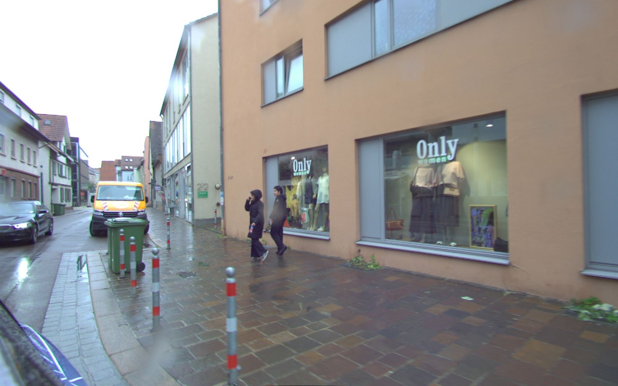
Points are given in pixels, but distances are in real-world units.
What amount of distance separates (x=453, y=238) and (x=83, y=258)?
8.94 m

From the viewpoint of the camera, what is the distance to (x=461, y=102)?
5239mm

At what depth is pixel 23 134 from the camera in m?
26.1

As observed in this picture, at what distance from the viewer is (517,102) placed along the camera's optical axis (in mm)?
4618

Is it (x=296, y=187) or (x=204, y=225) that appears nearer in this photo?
(x=296, y=187)

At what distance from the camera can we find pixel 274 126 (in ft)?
31.0

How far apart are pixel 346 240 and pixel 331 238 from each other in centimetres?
53

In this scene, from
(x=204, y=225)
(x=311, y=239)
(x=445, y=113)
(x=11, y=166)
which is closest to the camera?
(x=445, y=113)

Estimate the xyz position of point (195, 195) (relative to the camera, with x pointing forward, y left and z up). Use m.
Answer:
(15.87, 5.36, -0.15)

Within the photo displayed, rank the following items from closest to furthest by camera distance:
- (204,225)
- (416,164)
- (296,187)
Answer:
(416,164), (296,187), (204,225)

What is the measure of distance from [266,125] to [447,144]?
5.66 metres

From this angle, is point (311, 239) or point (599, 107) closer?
point (599, 107)

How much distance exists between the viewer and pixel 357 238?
703 centimetres

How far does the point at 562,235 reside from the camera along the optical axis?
4257 mm

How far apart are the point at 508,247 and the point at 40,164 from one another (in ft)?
138

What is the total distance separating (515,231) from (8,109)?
31293 millimetres

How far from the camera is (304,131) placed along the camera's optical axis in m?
8.36

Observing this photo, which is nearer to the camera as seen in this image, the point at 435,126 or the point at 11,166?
the point at 435,126

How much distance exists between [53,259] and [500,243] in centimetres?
979

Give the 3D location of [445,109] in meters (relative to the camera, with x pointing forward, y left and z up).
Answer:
(5.48, -2.42, 1.37)

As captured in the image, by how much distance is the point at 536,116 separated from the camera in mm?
4455

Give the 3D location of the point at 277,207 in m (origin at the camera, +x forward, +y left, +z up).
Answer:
(7.88, 0.65, -0.38)

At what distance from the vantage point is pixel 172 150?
2533cm
